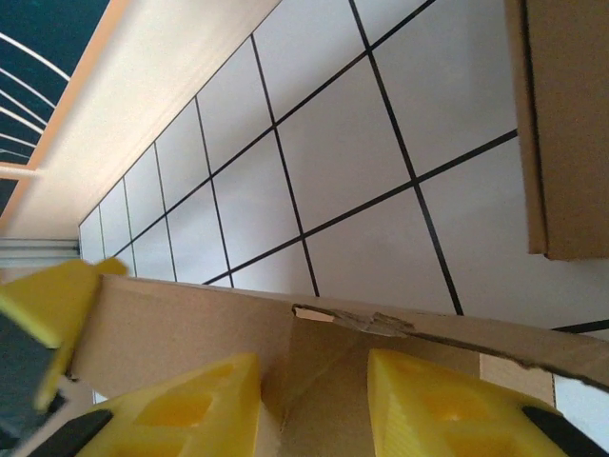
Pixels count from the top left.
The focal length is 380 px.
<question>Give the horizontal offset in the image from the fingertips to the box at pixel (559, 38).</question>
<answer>0.094 m to the right.</answer>
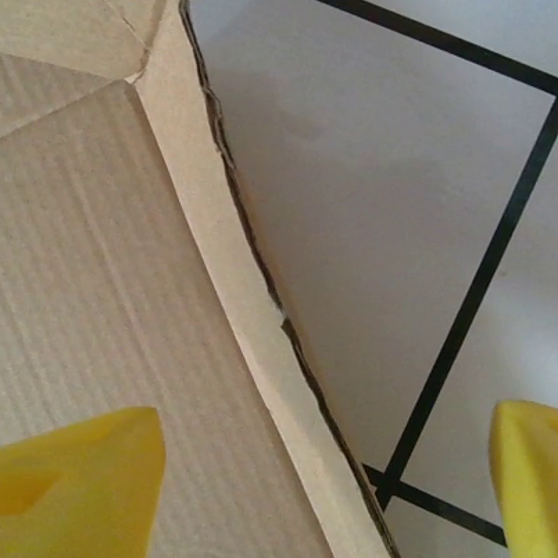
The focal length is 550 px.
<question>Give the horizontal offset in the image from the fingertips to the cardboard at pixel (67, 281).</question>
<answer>0.064 m to the left.</answer>
